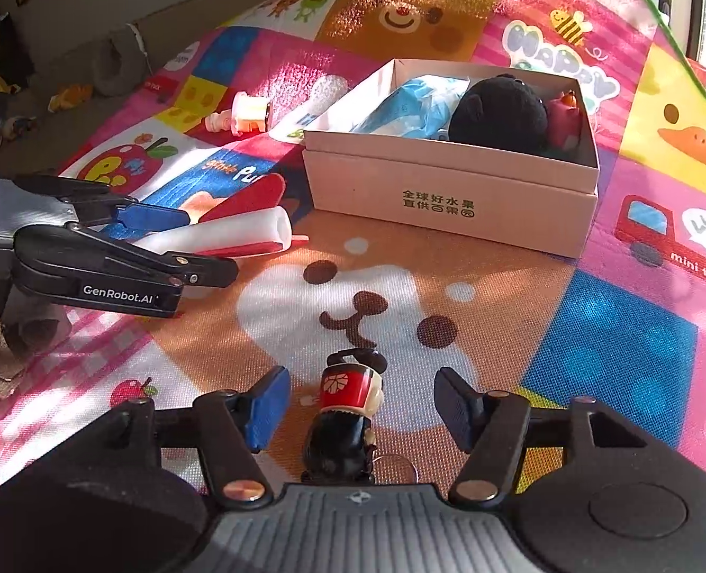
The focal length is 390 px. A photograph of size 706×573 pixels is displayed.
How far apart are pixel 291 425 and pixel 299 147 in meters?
0.30

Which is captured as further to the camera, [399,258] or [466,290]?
[399,258]

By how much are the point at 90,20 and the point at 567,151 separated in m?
2.20

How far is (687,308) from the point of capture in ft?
0.63

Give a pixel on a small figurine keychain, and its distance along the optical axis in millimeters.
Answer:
(347, 417), 133 millimeters

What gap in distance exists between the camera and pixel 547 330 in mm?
201

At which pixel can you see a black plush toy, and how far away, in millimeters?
(500, 112), 257 millimeters

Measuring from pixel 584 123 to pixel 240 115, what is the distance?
0.35 meters

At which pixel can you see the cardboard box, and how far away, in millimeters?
[453,192], 240 millimeters

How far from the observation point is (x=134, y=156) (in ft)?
1.42

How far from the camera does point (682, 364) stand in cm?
16.6

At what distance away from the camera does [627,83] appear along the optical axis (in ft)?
1.10

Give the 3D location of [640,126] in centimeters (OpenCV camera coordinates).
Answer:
(32.1, -17.8, 32.8)

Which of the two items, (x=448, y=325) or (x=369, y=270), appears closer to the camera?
(x=448, y=325)

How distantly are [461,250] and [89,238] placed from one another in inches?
8.61

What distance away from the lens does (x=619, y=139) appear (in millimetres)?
331

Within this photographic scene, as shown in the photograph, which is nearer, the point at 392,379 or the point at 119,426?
the point at 119,426

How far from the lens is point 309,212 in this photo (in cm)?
30.6

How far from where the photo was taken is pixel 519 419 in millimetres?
78

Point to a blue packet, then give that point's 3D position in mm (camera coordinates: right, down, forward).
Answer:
[408, 110], at (37, -120, 249)

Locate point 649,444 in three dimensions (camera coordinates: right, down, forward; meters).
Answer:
(0.061, 0.033, 0.060)
